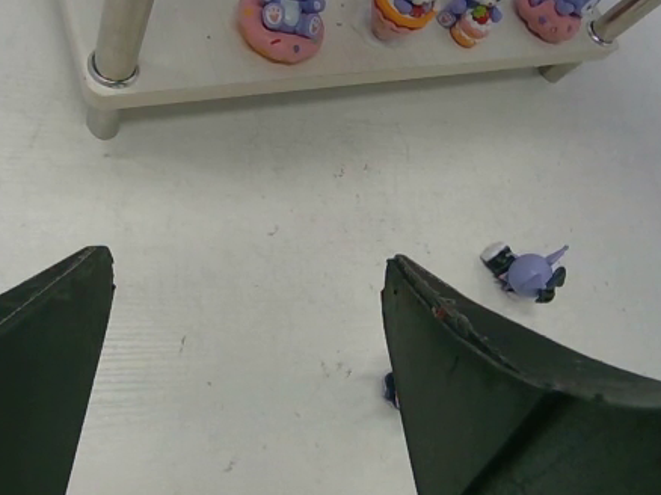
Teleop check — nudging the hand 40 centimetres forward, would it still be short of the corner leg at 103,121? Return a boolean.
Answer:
False
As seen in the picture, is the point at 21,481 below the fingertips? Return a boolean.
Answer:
True.
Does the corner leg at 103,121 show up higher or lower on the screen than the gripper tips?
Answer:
Higher.
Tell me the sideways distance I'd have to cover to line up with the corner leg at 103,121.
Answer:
10.3 centimetres to the left.
